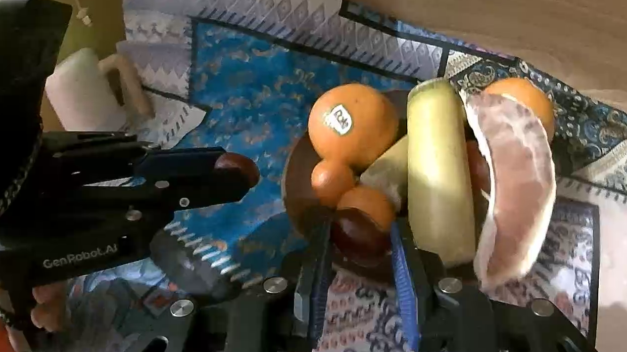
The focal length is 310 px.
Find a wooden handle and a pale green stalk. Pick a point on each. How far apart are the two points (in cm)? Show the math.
Wooden handle: pixel (130, 83), depth ≈ 28.3 cm
Pale green stalk: pixel (439, 167), depth ≈ 15.4 cm
Offset across the image ≈ 32.8 cm
Depth offset = 28.3 - 15.4 = 12.9 cm
Total distance = sqrt(offset across the image^2 + depth offset^2) = sqrt(32.8^2 + 12.9^2) = 35.2 cm
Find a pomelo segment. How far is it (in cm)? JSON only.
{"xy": [516, 187], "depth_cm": 14.4}
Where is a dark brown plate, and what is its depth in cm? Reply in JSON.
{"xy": [296, 192], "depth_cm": 20.6}
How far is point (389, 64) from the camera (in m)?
0.312
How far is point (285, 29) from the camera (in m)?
0.260
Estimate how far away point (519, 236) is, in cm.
13.7
